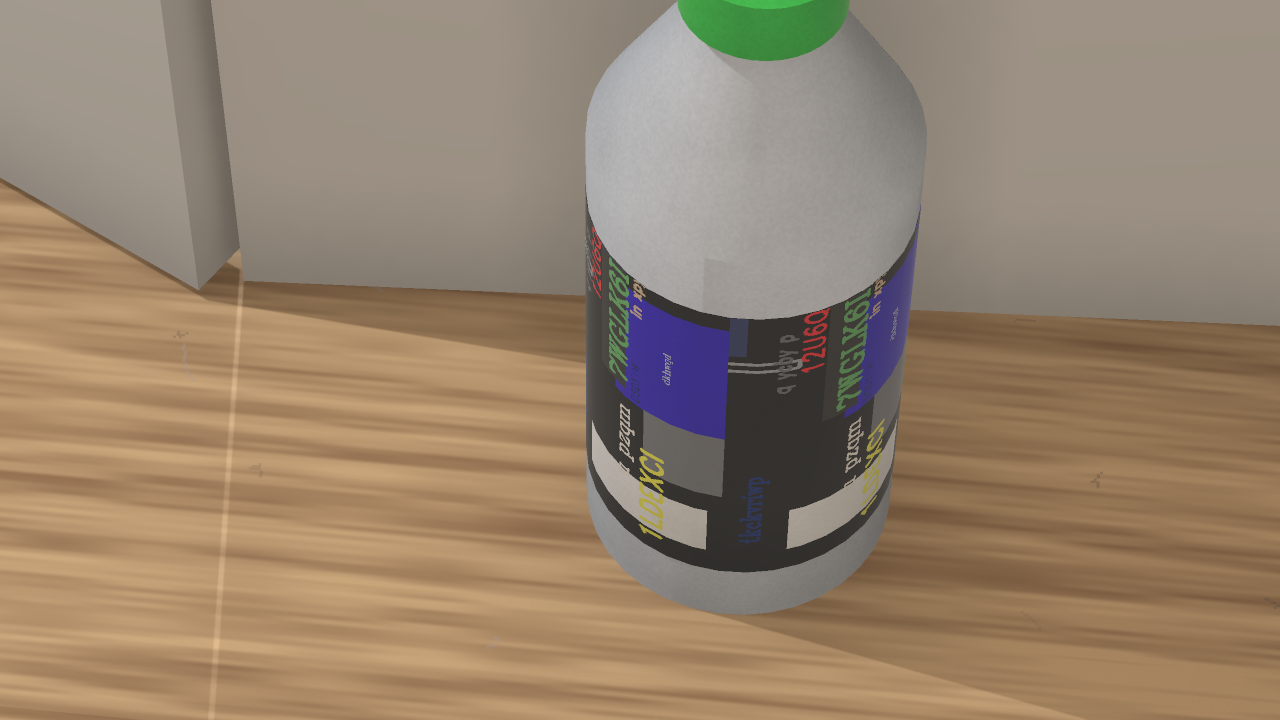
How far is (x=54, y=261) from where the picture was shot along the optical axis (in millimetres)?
809

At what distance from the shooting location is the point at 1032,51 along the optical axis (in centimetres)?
73.8

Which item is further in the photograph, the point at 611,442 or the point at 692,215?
the point at 611,442

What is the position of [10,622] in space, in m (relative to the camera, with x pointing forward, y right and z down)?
(0.754, -0.124, 0.052)

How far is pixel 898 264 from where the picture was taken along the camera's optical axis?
2.268ft

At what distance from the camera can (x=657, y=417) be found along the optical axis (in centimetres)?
71.3

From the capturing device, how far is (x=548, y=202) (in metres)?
0.78

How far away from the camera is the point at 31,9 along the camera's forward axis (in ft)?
2.50

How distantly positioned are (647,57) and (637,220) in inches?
1.13

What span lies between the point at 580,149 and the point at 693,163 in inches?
4.17

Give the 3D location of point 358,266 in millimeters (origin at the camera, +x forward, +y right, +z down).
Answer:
(801, -59, -20)

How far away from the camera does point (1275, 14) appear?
726mm

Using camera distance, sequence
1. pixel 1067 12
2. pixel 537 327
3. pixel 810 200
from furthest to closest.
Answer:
pixel 537 327
pixel 1067 12
pixel 810 200

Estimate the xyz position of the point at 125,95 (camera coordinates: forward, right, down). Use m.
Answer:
(0.763, -0.103, -0.053)

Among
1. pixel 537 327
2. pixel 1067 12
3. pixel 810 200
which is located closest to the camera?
pixel 810 200

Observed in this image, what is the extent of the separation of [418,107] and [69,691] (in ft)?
0.44

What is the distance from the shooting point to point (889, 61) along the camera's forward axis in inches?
26.91

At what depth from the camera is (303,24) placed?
0.74 m

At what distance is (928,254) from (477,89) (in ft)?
0.34

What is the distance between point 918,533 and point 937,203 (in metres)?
0.07

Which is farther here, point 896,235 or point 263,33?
point 263,33

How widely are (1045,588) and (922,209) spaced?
0.08 metres
